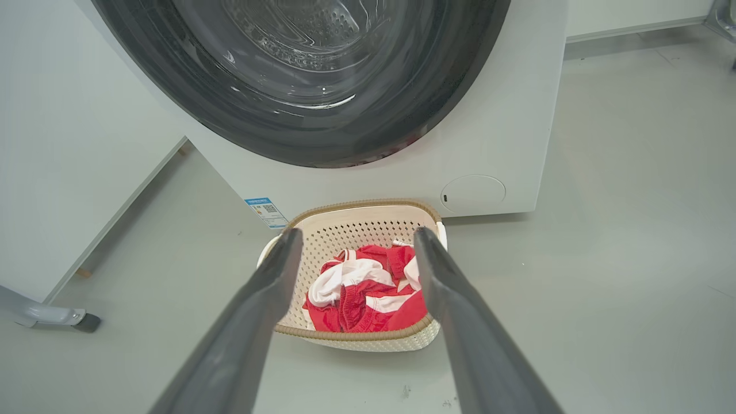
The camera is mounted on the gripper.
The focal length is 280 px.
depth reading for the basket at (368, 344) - 369 mm
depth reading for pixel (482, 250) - 516 mm
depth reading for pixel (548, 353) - 385 mm
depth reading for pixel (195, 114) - 434 mm
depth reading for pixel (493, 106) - 373 mm
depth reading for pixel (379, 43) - 347 mm
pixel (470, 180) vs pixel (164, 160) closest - Pixel (470, 180)
